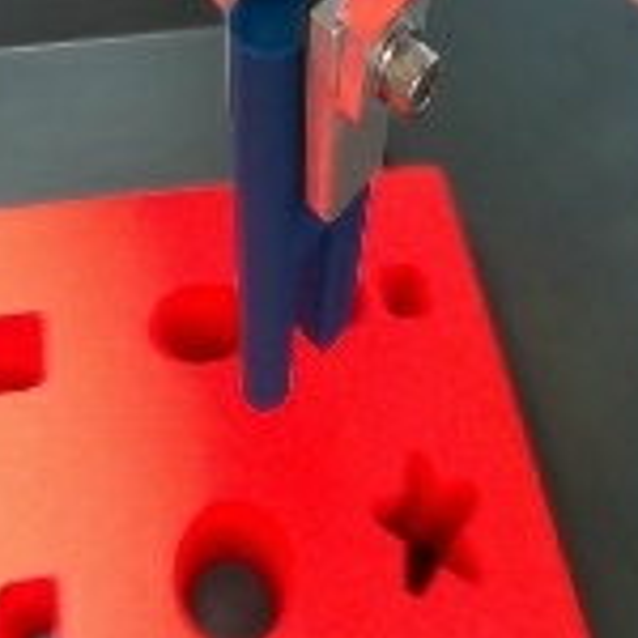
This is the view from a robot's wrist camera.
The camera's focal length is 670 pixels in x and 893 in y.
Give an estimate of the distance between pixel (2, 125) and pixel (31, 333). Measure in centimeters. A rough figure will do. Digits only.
13
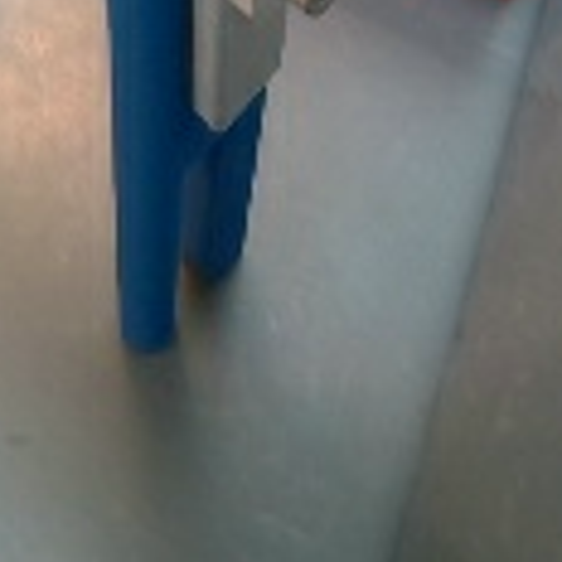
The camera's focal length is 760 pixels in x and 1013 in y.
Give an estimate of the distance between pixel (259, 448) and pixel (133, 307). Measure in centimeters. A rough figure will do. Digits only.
4
